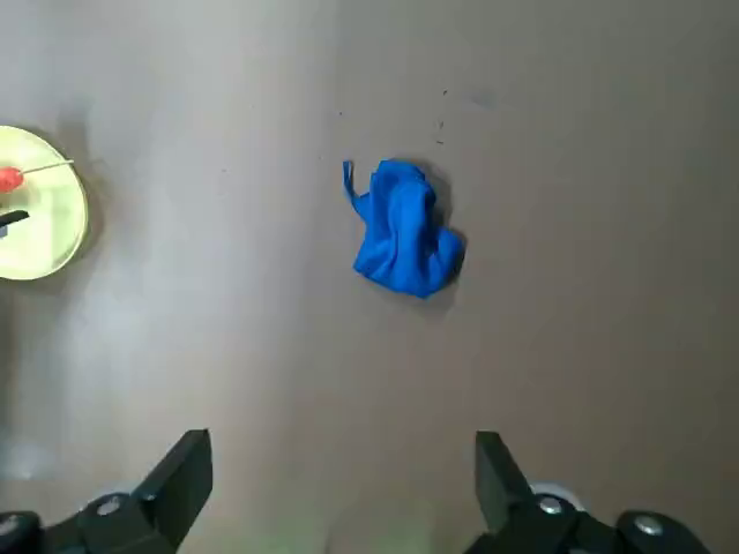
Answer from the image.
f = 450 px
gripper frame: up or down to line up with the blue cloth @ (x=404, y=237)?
up
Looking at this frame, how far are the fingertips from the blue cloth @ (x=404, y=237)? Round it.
37 centimeters
